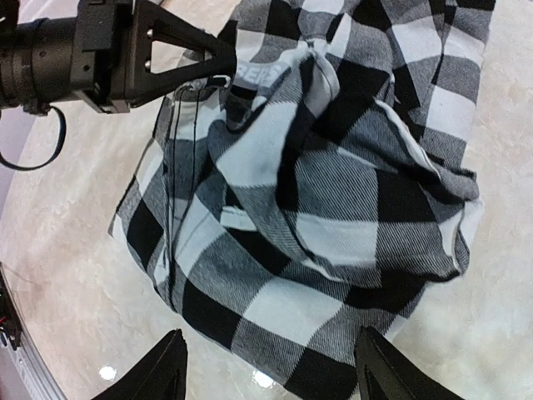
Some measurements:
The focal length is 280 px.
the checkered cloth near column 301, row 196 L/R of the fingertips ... Right
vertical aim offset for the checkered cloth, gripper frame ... 3cm up
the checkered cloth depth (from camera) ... 14cm
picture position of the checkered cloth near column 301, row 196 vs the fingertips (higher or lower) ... Higher
